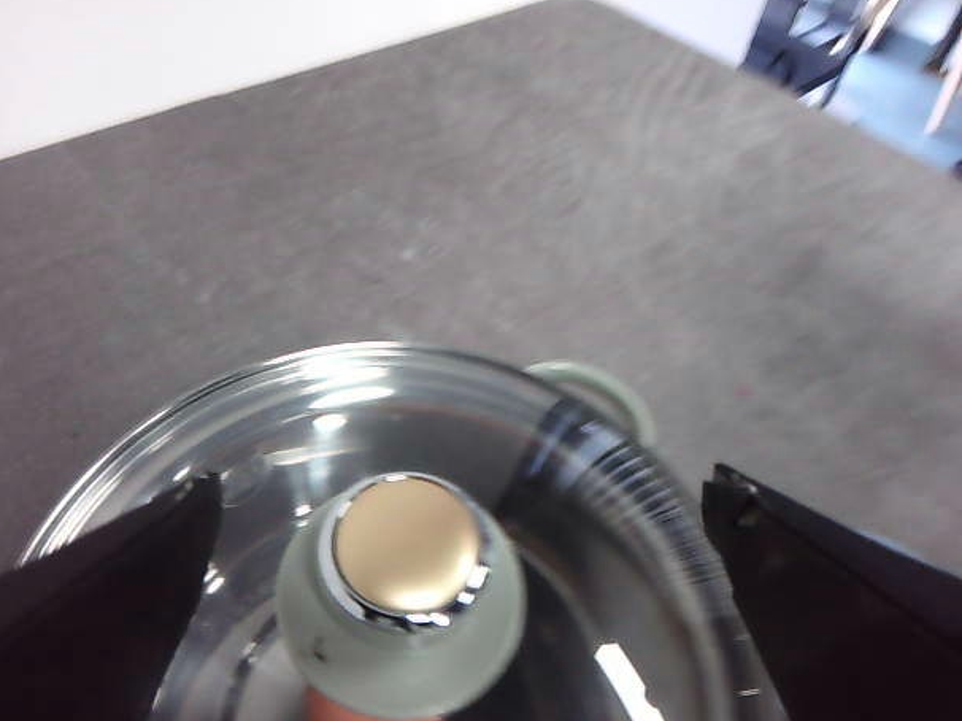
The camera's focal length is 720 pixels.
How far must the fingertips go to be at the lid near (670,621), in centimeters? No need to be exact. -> Around 19 cm.
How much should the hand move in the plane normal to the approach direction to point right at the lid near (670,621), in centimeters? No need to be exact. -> Right 8 cm, down 13 cm.
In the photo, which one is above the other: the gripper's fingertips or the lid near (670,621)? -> The gripper's fingertips.
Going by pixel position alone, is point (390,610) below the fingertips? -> Yes.
